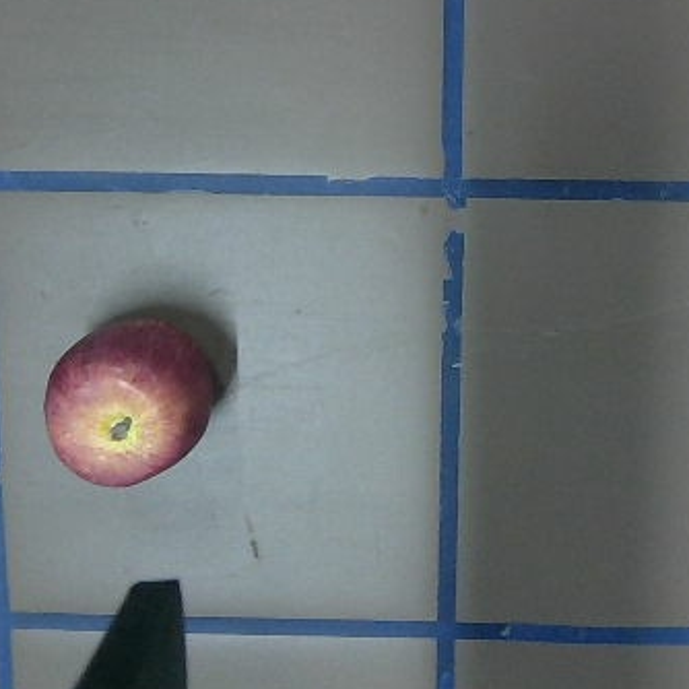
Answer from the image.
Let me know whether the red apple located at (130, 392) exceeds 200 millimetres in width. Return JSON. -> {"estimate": false}
